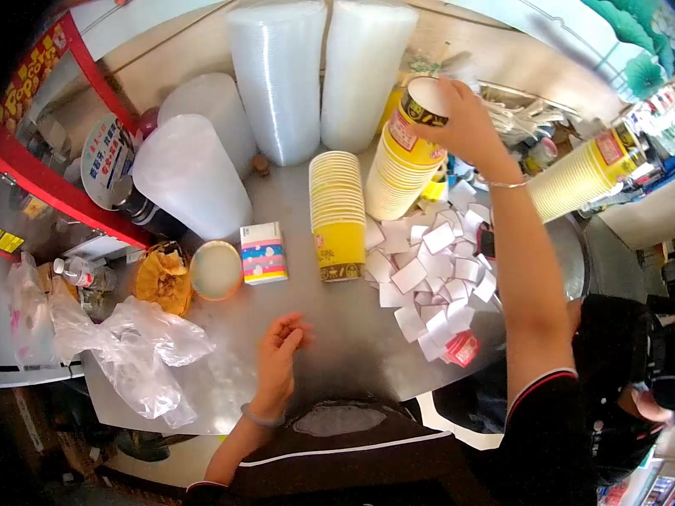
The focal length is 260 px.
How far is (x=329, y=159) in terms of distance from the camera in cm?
51.6

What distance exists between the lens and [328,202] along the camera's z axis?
20.09 inches

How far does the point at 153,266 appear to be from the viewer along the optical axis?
513 mm

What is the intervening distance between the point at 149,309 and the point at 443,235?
0.685 m

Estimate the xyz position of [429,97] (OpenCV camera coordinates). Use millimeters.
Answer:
(117, -208, 283)

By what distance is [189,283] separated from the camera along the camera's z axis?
49.8cm

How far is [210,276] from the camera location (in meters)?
0.498

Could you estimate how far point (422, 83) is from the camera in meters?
0.289

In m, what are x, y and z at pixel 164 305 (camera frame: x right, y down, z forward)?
(-0.403, 0.118, 0.494)

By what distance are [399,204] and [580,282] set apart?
2.487ft

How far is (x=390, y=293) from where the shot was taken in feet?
1.830

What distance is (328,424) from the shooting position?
27.7 cm

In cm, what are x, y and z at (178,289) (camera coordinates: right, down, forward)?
(-36.8, 8.1, 51.3)

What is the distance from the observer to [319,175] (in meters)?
0.522
